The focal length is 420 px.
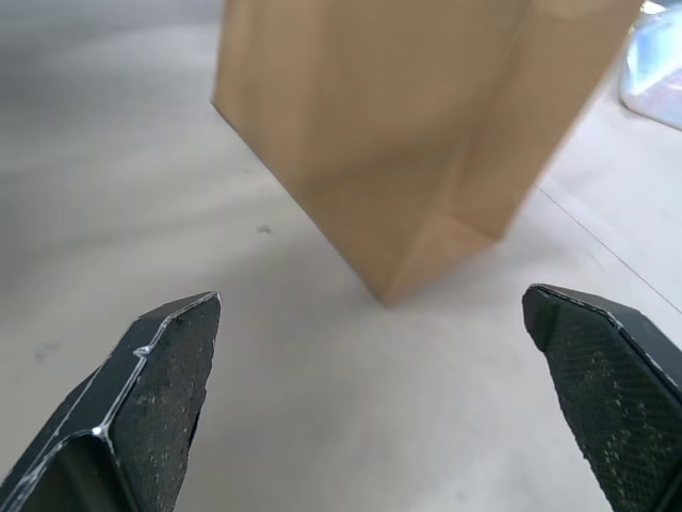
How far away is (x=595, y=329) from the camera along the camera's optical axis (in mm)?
76

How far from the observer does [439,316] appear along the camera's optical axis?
20.3 centimetres

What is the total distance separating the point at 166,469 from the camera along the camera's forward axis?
0.230 feet

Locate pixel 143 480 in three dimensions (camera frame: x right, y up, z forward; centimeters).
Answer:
(-2.9, -3.4, 6.3)

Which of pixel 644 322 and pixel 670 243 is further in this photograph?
pixel 670 243

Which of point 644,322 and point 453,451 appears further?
point 453,451

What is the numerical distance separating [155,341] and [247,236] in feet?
0.495

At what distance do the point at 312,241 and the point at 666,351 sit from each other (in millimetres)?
172

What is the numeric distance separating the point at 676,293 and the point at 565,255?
71 millimetres

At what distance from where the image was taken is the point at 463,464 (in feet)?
0.504

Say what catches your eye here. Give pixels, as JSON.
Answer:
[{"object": "bag", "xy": [417, 117]}]

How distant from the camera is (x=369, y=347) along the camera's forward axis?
18.7cm

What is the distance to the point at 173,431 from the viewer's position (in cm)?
7.3

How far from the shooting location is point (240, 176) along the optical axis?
0.801 ft

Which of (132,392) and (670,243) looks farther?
(670,243)

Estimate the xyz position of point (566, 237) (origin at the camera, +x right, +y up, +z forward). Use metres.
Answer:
(0.148, 0.012, 0.267)

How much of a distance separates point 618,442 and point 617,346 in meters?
0.016

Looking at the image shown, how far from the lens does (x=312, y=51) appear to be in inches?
7.60
